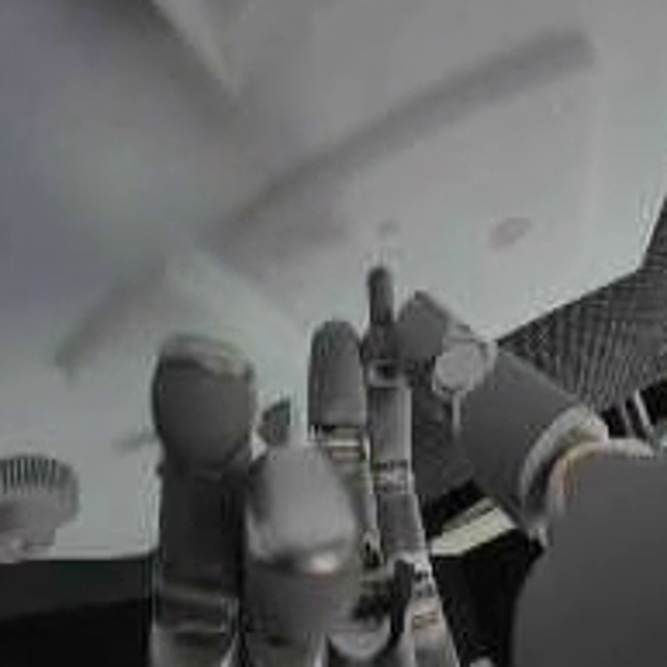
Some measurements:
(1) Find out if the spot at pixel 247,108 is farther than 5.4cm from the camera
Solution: Yep
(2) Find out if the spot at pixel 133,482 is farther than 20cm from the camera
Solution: Yep
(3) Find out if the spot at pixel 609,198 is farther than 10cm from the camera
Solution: Yep
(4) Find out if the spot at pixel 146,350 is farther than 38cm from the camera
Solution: Nope
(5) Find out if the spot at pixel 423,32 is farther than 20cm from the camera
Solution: Nope
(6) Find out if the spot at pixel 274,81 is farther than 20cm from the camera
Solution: Nope
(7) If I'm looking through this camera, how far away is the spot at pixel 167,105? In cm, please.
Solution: 10.1cm
